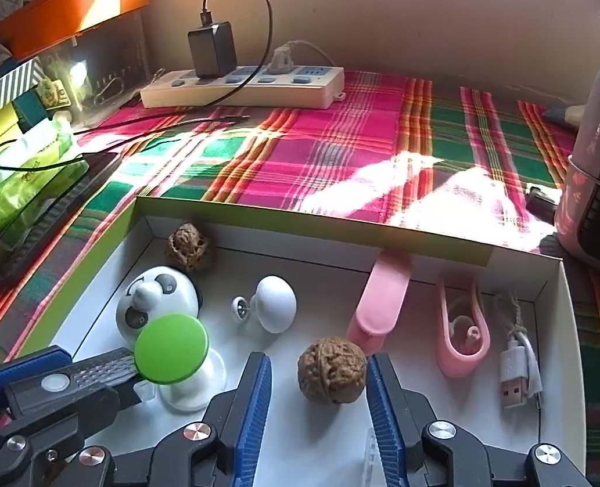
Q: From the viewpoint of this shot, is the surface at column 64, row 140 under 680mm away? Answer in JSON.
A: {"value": true}
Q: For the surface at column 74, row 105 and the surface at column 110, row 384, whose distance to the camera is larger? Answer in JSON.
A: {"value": "surface at column 74, row 105"}
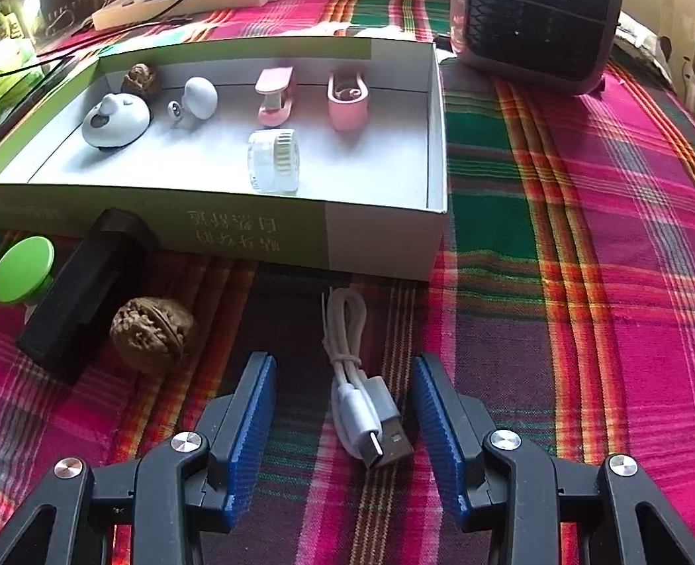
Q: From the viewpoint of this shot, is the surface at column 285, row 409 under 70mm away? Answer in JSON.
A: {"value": false}
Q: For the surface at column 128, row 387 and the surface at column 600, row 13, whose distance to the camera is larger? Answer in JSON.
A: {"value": "surface at column 600, row 13"}
